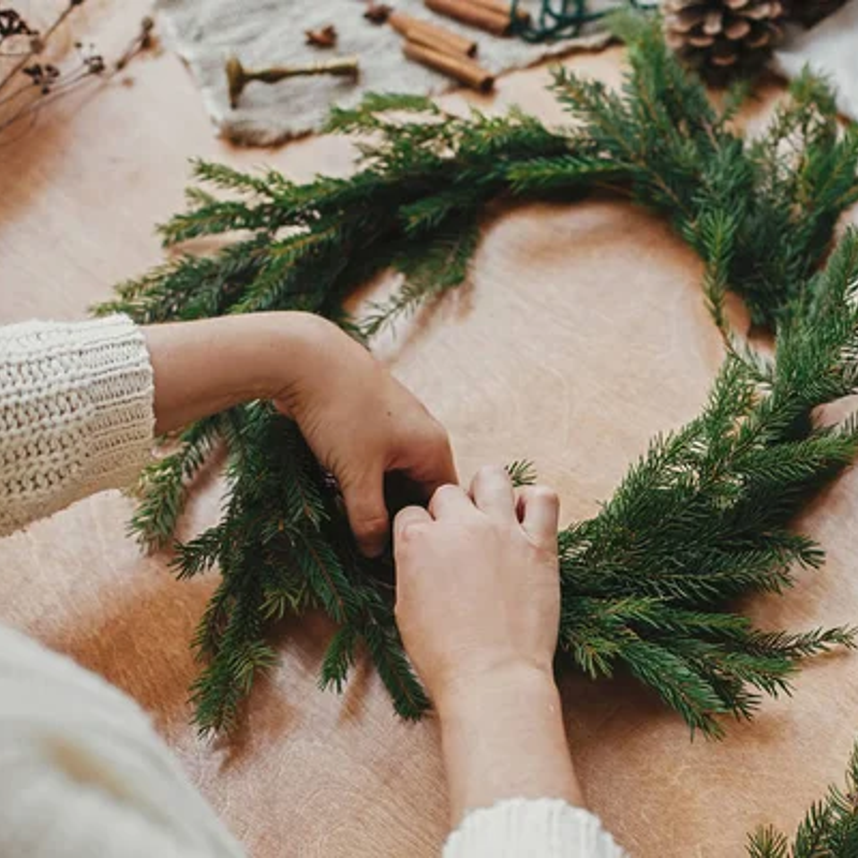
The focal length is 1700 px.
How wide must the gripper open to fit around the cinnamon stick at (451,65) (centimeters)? My estimate is 1.4 centimeters.
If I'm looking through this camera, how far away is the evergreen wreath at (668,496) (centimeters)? Somewhere near 82.6 centimeters.
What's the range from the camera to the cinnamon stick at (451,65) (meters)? 1.048 meters from the camera.
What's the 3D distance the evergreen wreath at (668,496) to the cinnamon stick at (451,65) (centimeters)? About 36.1 centimeters.
